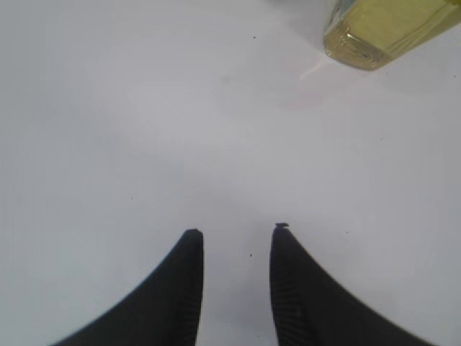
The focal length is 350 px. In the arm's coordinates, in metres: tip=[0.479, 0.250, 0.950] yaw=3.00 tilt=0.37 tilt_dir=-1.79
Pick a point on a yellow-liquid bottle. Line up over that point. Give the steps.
Yellow-liquid bottle: at (369, 32)
Where the gripper would land: (227, 198)
Offset right in the picture ≈ 0.100 m
Offset up in the picture ≈ 0.126 m
Picture right, in the arm's axes = (cos(yaw), sin(yaw)) = (cos(3.00), sin(3.00)) = (-0.990, 0.141)
Picture up, in the arm's axes = (-sin(yaw), cos(yaw)) = (-0.141, -0.990)
Move = offset right × picture right + offset up × picture up = 0.100 × (-0.990, 0.141) + 0.126 × (-0.141, -0.990) = (-0.117, -0.111) m
New position = tip + move = (0.479, 0.250) + (-0.117, -0.111) = (0.362, 0.139) m
Length of the move = √((-0.117)² + (-0.111)²) = 0.161 m
Lined up to begin with (within 0.02 m)? 0.161 ≥ 0.02, so no
